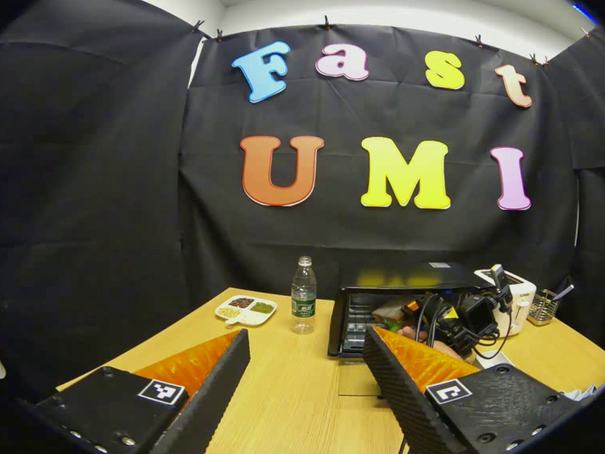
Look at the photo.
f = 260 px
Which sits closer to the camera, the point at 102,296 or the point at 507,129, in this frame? the point at 102,296
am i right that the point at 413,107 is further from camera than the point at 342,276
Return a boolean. true
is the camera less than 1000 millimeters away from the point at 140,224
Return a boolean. true
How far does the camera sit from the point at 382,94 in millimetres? roughly 825 millimeters
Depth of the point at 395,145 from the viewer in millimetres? roughly 833 millimeters
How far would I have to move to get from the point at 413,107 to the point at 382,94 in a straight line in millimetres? roughly 137 millimeters
